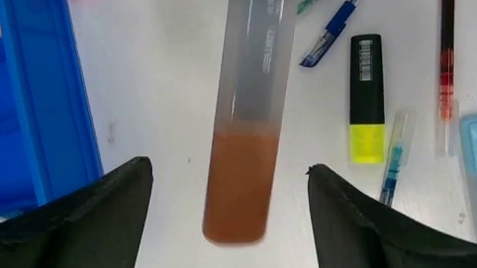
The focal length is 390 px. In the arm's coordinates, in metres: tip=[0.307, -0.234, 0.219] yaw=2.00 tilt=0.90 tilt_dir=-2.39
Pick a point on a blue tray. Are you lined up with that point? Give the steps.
Blue tray: at (11, 140)
Where the gripper would land, going straight down: (227, 170)
Error right in the image ~ -0.362 m
Error up in the image ~ -0.017 m (as if seen from straight overhead; perspective puts the point's pixel above the landing spot)
Image right, in the arm's axes = (cos(yaw), sin(yaw)) = (cos(2.00), sin(2.00)) = (-0.416, 0.909)
Image up, in the arm's axes = (-sin(yaw), cos(yaw)) = (-0.909, -0.416)
Move = error right * image right + error up * image up = -0.362 * (-0.416, 0.909) + (-0.017) * (-0.909, -0.416) = (0.166, -0.322) m
Target = tip + move = (0.307, -0.234) + (0.166, -0.322) = (0.473, -0.556) m
Distance to move = sqrt(0.166**2 + (-0.322)**2) = 0.362 m
Lined up (within 0.02 m)? 0.362 >= 0.02, so no
